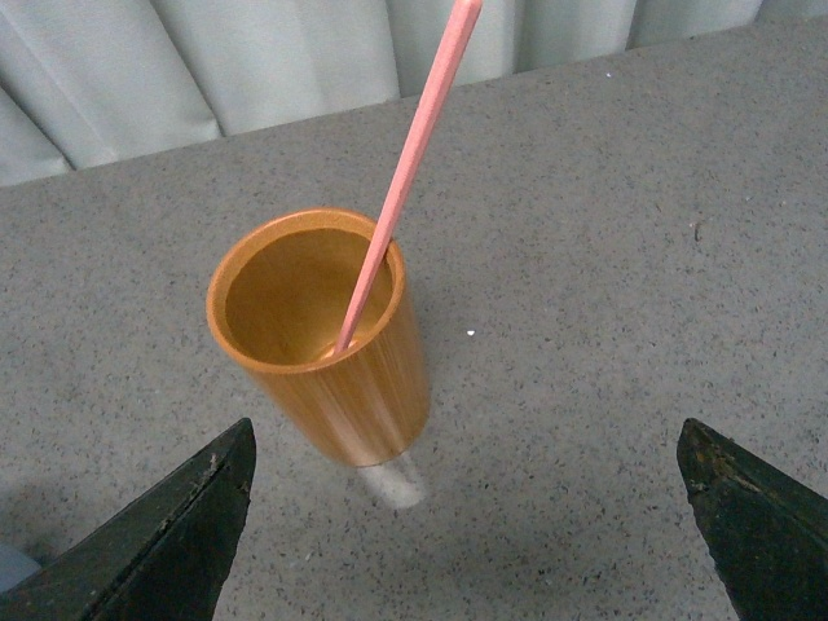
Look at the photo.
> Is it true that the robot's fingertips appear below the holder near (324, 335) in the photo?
Yes.
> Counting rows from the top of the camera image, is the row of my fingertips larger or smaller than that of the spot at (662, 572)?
The row number is smaller for the fingertips.
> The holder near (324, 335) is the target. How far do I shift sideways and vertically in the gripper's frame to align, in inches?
It's 2.3 inches left and 3.2 inches down in the gripper's frame.
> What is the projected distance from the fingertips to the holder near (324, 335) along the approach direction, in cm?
About 16.3 centimeters.
